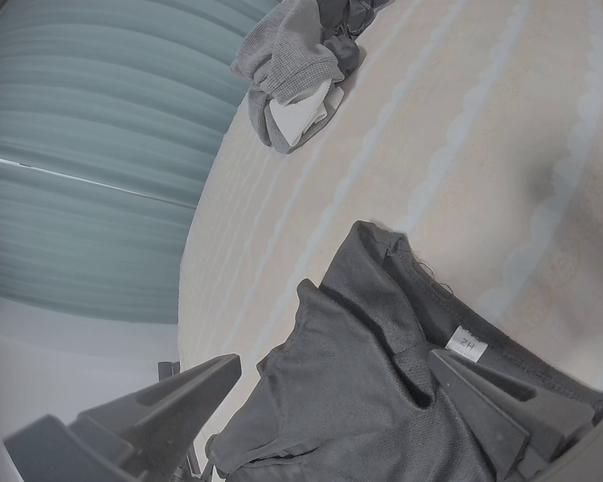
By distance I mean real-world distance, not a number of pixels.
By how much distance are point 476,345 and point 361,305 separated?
7.5 cm

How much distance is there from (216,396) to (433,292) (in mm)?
123

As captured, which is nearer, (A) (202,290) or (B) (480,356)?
(B) (480,356)

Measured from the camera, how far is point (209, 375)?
67 mm

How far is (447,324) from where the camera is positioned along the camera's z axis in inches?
3.68

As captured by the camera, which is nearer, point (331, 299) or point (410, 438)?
point (410, 438)

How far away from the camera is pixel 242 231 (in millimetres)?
394

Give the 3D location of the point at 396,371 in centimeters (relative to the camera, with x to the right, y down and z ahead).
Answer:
(5.4, 7.6, 9.9)

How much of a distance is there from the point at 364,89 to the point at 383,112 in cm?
5.8

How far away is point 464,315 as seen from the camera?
87 millimetres

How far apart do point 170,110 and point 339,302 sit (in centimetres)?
151.5

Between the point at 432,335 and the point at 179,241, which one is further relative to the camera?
the point at 179,241

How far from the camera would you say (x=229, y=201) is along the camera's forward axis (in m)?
0.538

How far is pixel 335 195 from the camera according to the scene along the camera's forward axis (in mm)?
198

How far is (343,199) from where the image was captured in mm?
188

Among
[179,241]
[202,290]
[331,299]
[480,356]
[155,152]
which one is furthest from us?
[179,241]

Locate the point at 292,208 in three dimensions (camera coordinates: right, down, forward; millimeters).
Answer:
(-12, -41, 258)

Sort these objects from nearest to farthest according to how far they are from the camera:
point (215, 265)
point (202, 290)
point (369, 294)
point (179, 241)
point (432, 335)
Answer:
point (432, 335) < point (369, 294) < point (215, 265) < point (202, 290) < point (179, 241)

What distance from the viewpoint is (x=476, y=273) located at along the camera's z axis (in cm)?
8.8

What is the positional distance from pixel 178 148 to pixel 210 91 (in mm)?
415

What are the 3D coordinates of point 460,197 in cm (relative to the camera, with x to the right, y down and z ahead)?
(9.6, -2.9, 10.3)

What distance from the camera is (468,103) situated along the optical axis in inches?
4.05

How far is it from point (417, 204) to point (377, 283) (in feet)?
0.201
